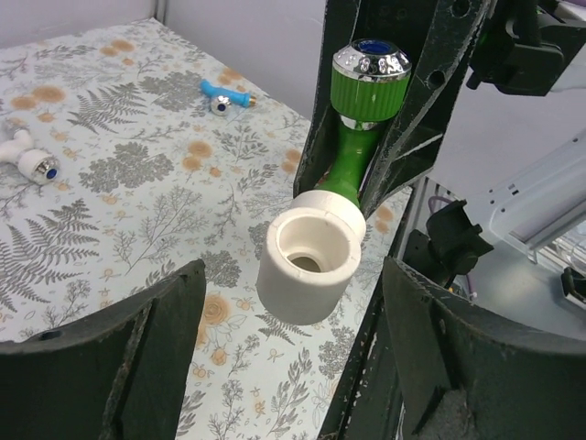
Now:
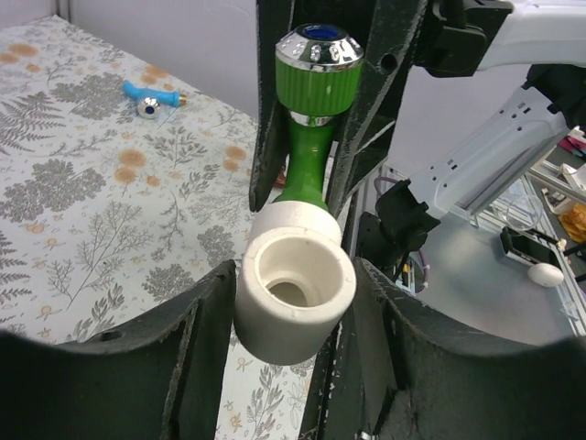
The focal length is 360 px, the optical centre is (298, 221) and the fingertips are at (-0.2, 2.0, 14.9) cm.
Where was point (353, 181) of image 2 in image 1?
[393, 185]
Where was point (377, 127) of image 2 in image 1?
[423, 138]
